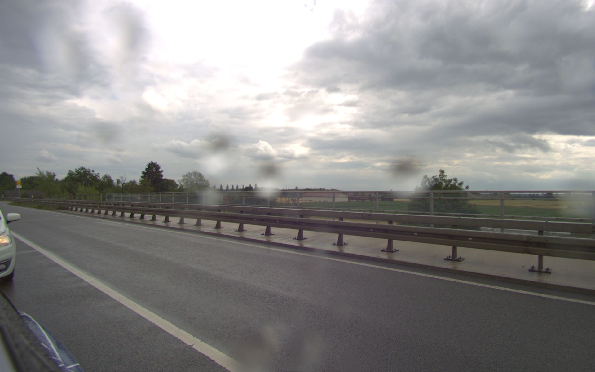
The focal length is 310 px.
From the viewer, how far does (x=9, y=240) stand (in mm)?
5369

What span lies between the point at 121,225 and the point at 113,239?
4863mm

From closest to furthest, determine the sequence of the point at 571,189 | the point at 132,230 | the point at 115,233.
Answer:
the point at 571,189 < the point at 115,233 < the point at 132,230

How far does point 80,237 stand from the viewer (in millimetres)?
10350

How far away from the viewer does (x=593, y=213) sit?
23.0 ft

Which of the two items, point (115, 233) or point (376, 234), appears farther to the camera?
point (115, 233)

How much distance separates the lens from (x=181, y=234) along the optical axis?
408 inches

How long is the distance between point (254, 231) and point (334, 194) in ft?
10.9

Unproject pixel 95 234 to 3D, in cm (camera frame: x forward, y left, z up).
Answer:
(1086, 692, -169)

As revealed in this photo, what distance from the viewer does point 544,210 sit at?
7615 mm

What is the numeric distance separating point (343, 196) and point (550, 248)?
7.00 m

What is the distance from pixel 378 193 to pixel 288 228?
148 inches

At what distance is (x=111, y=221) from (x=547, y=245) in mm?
17456

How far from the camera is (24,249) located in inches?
324

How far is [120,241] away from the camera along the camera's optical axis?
368 inches

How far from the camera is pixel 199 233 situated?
34.5ft

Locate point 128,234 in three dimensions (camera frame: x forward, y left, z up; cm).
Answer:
(1079, 574, -169)

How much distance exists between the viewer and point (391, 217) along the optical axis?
6.87m

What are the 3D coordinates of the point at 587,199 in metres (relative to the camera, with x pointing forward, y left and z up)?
(7.14, -6.80, -0.33)

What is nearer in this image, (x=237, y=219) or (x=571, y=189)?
(x=571, y=189)

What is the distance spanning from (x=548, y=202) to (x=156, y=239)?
10884 mm

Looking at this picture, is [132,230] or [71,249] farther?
[132,230]

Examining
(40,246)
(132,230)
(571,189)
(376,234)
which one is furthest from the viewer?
(132,230)
